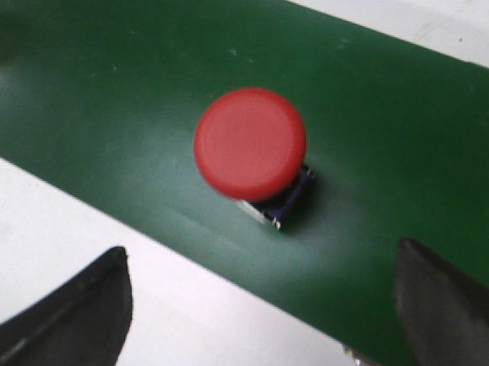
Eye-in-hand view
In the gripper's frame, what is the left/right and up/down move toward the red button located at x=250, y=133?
It's 1cm to the left and 4cm up.

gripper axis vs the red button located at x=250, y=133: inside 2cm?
no

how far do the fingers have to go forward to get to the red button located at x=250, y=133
Still 2cm.

